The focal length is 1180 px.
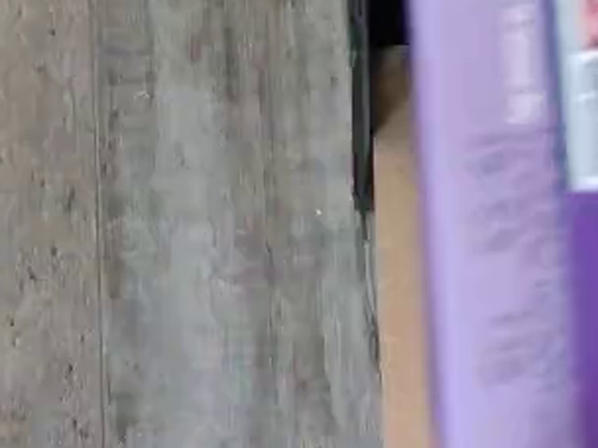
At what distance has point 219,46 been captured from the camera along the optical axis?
15.83 inches

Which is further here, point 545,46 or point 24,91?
point 24,91

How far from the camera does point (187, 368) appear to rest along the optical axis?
0.38 meters

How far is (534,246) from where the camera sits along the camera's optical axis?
111 millimetres

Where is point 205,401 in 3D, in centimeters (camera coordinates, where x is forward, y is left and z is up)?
(38.2, 3.0, -5.7)

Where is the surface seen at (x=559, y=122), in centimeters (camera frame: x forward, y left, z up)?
(11.2, -2.5, 1.0)

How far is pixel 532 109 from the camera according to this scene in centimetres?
11.3

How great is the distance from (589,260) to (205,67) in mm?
302

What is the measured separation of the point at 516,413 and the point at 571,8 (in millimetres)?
39

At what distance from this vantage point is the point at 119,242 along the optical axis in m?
0.39

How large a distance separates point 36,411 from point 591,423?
29.9cm

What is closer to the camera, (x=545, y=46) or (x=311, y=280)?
(x=545, y=46)

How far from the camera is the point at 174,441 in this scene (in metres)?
0.38

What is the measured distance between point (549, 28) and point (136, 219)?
29.1cm

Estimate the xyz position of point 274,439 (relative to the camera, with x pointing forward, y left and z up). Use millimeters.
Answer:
(379, 8, -69)

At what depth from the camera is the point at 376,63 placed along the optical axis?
32.3 centimetres

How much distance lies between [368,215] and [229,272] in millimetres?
50

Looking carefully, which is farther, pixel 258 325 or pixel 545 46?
pixel 258 325

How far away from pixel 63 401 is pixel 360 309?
100 millimetres

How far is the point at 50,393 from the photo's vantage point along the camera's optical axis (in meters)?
0.38

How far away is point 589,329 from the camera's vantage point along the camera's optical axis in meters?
0.11
